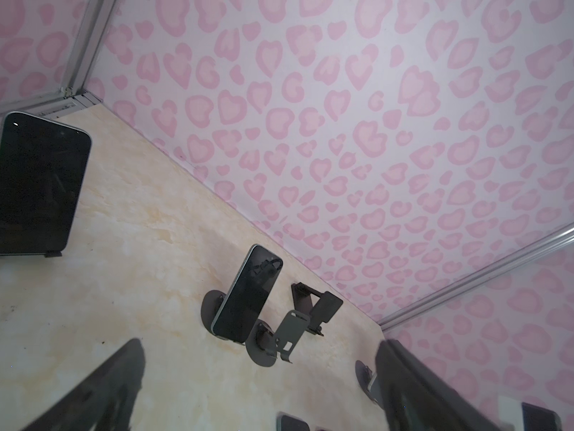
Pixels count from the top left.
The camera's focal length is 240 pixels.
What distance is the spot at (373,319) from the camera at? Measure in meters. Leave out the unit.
0.944
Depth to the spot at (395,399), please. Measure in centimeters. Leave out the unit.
8.8
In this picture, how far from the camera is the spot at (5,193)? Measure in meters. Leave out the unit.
0.211
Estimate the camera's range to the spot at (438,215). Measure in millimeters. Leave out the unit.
758
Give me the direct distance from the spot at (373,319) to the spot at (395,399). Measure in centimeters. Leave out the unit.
95.1
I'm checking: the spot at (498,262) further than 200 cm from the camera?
No.
